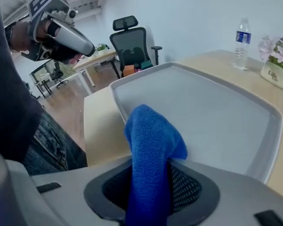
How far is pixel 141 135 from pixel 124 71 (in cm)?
125.2

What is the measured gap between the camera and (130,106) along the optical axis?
8.93 inches

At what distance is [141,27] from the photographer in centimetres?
110.0

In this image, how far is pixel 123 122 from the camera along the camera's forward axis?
210mm

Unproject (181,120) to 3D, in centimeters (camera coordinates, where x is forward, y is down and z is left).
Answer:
(16.1, 1.4, -7.2)

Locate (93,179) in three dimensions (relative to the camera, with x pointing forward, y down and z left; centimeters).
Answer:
(5.7, 4.5, 3.3)

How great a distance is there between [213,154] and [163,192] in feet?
0.288

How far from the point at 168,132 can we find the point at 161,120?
1.6 centimetres

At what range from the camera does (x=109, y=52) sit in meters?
1.323

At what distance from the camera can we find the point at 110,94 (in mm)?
316

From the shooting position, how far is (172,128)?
110 mm

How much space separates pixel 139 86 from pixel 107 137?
0.555ft

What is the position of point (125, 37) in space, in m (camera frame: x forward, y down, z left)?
(1.152, -1.055, 0.258)

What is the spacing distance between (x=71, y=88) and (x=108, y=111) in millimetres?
3529

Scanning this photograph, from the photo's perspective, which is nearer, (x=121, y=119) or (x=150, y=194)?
(x=150, y=194)

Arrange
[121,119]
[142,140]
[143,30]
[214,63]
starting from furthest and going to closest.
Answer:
[143,30] → [214,63] → [121,119] → [142,140]

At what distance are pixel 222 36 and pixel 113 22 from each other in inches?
51.61

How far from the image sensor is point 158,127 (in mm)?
102

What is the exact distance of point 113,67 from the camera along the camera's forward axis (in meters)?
1.140

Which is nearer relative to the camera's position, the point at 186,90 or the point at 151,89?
the point at 186,90

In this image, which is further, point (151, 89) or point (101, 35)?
point (101, 35)

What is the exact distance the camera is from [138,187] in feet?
0.221

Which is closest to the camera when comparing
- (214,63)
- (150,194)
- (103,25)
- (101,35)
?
(150,194)
